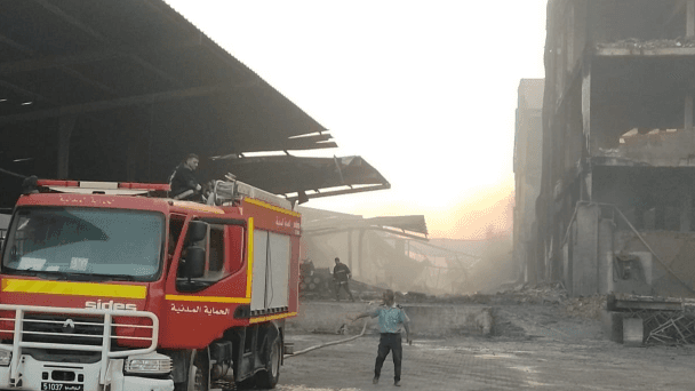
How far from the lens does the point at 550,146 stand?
54.6 m

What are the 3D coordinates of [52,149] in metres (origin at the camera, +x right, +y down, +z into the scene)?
(-8.59, -1.35, 28.52)

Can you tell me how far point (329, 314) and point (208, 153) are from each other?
6597mm

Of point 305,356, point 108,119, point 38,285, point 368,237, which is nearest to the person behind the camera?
point 38,285

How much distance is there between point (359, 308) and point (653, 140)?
646 inches

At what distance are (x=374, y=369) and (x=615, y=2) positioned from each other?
3359cm

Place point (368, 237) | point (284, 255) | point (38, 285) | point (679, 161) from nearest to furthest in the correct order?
point (38, 285)
point (284, 255)
point (679, 161)
point (368, 237)

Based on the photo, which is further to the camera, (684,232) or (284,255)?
(684,232)

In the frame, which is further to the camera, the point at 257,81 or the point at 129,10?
the point at 257,81

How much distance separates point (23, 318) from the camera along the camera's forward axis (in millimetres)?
10160

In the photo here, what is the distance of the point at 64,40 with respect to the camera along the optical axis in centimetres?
1853

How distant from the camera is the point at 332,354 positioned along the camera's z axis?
21.1 meters

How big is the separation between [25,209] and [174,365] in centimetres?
238

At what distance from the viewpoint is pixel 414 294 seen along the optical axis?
40419 millimetres

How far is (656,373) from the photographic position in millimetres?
18404

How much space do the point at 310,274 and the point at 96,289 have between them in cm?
2735

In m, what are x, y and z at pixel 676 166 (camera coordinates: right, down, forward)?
(12.54, -1.11, 37.71)

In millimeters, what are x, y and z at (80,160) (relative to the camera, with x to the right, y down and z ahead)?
(-8190, -1069, 30107)

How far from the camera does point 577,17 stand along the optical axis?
46109 millimetres

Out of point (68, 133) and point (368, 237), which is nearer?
point (68, 133)

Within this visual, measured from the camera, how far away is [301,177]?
30.6 meters

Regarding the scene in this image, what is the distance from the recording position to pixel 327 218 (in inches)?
2149

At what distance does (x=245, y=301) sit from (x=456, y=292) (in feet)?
198
